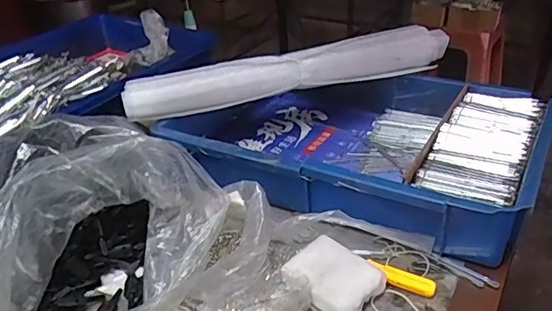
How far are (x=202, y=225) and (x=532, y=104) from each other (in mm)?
423

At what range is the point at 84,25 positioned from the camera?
97.0cm

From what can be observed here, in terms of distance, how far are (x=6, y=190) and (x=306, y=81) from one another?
1.226ft

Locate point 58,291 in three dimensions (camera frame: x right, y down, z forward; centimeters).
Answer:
(-19.9, 12.5, 47.8)

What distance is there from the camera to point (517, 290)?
123.5 cm

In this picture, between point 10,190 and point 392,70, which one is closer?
point 10,190

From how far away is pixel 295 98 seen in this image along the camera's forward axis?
2.606 feet

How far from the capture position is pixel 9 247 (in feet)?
1.222

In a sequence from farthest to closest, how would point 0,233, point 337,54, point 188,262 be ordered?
point 337,54 → point 188,262 → point 0,233

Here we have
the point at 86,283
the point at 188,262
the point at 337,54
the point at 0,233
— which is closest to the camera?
the point at 0,233

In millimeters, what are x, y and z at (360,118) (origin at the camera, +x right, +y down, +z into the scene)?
(123, -53, 729)

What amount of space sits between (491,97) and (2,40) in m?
2.194

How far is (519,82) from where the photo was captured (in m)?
2.211

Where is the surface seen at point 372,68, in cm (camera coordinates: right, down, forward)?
(12.8, -11.6, 66.9)

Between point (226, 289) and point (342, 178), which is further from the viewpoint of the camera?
point (342, 178)

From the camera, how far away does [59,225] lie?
0.469m

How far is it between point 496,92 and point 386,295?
325 mm

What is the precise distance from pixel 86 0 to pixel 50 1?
0.464ft

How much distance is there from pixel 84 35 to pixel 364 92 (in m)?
0.559

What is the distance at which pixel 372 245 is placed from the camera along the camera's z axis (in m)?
0.518

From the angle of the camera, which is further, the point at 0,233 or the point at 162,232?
the point at 162,232

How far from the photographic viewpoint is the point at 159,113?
2.011ft

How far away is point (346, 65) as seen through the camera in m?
0.653
